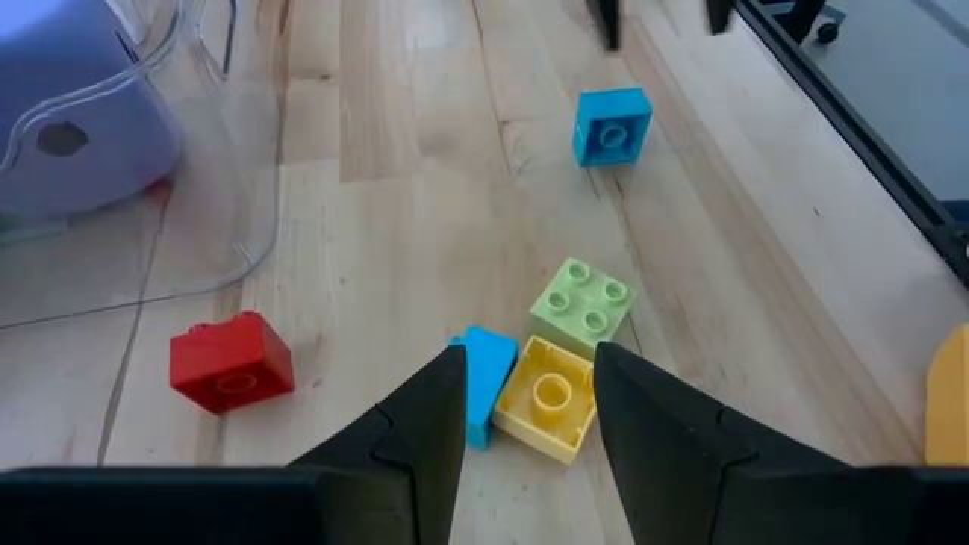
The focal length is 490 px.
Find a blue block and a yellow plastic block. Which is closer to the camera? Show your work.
Blue block: at (613, 115), depth: about 23.4 cm
Yellow plastic block: at (547, 401), depth: about 17.0 cm
Depths: 17.0 < 23.4
Closer to the camera: yellow plastic block
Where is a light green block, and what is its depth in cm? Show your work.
Pixel: (580, 309)
Edge pixels: (544, 290), (616, 329)
Span in the image = sqrt((616 - 544)^2 + (329 - 290)^2) = 82 px
True span: about 3.1 cm
Depth = focal length * true span / span in the image = 490 * 3.1 / 82 = 18.5 cm
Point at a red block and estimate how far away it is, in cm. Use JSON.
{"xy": [230, 365], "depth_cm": 16.7}
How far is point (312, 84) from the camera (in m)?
0.301
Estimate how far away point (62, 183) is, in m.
0.223
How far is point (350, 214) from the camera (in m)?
0.243
